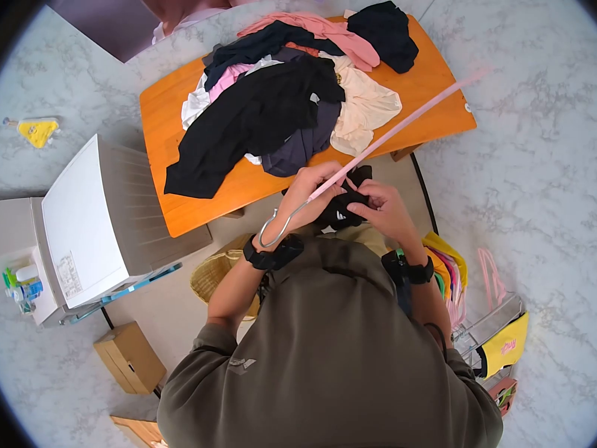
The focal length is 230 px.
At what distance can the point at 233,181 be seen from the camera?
2.084 feet

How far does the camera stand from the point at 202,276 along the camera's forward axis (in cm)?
101.8

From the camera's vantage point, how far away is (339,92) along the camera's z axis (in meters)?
0.562

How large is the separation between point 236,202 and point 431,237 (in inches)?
34.83

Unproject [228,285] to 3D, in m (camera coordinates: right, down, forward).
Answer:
(-0.117, 0.099, 0.356)

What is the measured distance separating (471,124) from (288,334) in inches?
37.26

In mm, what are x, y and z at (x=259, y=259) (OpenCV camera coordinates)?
(-60, 53, 345)

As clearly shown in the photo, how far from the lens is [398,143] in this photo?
64.2 cm

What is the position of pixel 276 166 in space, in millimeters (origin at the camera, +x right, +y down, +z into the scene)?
(-63, -159, 623)

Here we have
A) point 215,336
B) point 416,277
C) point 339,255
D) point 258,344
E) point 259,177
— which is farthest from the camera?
point 259,177

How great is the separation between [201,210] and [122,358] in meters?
1.387

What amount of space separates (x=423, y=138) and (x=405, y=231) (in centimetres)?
51.7

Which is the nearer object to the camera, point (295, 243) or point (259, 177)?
point (295, 243)

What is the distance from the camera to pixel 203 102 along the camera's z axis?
0.550m

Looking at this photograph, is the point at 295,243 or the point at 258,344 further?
the point at 295,243

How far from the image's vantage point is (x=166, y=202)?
646 mm

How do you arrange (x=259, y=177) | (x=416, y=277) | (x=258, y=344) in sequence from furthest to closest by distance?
(x=259, y=177) → (x=416, y=277) → (x=258, y=344)

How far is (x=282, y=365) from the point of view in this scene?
19.1 centimetres

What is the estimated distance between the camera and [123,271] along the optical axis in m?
0.571

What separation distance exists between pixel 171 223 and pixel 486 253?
1.203 meters

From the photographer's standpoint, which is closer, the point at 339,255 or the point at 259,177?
the point at 339,255

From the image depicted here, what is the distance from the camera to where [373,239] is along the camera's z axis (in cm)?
61.6

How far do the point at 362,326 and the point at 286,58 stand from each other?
0.704m
